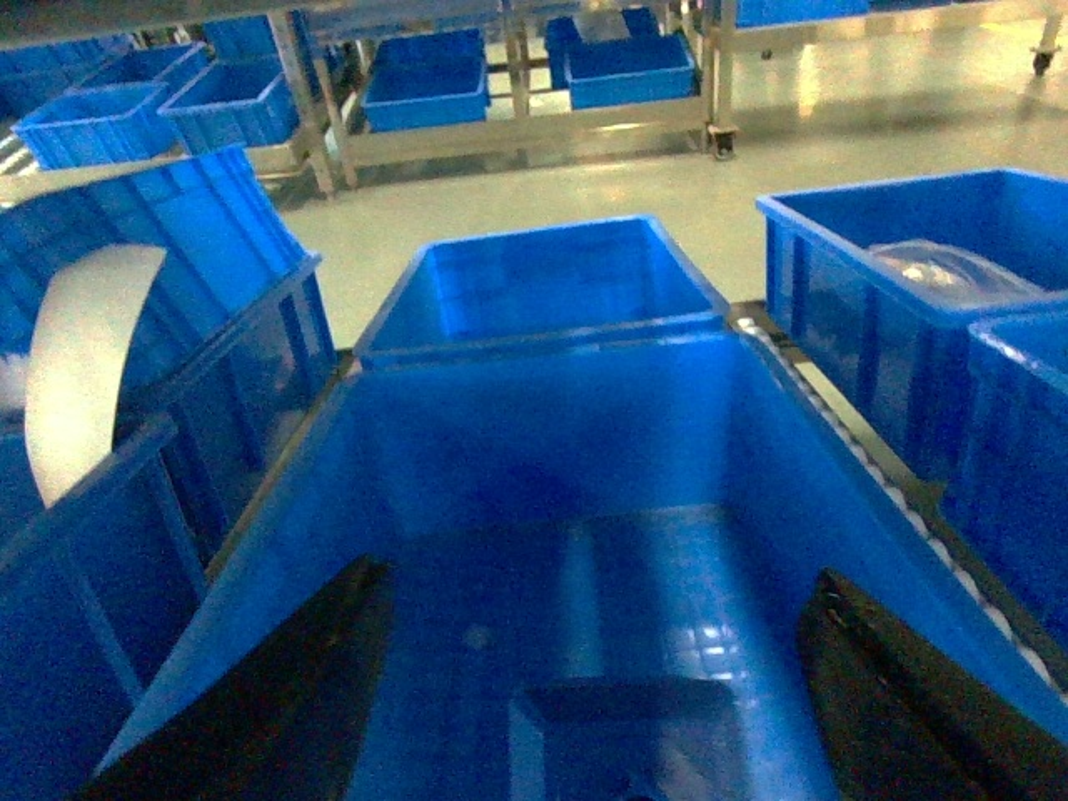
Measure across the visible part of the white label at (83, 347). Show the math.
Actual size ≈ 19.1 cm
Endpoints: (42, 499), (112, 245)
Size in pixels = √((112 − 42)² + (499 − 245)²) = 263 px
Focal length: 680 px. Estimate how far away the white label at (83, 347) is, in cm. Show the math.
Distance from the camera = focal length × actual size / size in pixels = 680 × 19.1 / 263 = 49.4 cm
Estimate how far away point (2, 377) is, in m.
0.56
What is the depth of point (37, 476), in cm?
48.3
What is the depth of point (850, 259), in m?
0.65
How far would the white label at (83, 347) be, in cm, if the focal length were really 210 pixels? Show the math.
Distance from the camera = focal length × actual size / size in pixels = 210 × 19.1 / 263 = 15.3 cm
